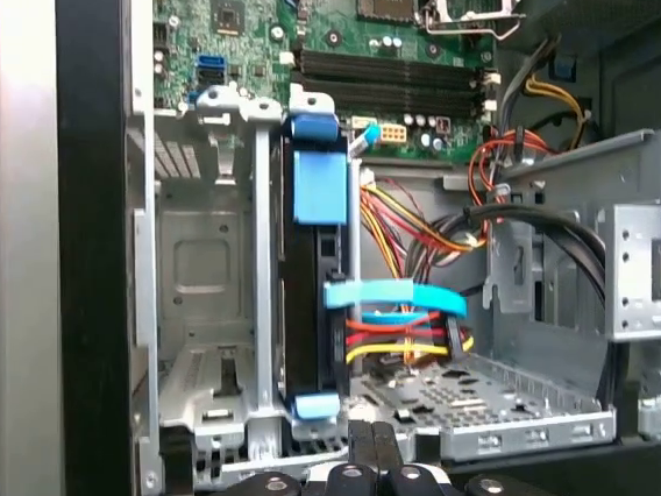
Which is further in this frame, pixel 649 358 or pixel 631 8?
pixel 631 8

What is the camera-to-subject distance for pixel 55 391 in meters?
0.30

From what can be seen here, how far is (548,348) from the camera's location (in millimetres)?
295

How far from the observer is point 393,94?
33.2 cm

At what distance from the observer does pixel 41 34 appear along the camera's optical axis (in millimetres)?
302

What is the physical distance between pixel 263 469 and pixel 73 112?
0.13 meters

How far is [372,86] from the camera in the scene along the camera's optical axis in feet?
1.08

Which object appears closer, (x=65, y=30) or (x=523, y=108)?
(x=65, y=30)

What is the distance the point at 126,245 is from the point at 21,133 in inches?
8.39

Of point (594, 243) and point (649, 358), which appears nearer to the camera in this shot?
point (649, 358)

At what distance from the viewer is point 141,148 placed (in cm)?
15.8

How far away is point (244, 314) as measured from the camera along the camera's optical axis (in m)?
0.32

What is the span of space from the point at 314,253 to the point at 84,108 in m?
0.09

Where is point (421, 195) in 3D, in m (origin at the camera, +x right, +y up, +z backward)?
(0.071, 0.041, -0.356)

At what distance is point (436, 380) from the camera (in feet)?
0.98

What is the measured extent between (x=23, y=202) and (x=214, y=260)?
12.5cm

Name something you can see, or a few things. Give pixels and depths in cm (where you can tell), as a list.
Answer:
- light-blue cable (395,296)
- disk (314,293): 18.2 cm

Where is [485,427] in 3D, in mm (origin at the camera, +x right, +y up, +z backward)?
(63, -73, -182)
